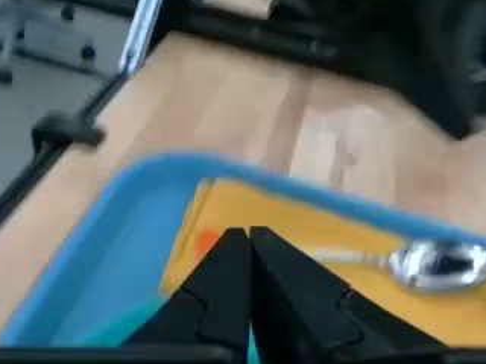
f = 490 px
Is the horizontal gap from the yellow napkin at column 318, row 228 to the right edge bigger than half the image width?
no
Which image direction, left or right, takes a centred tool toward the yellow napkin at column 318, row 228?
right
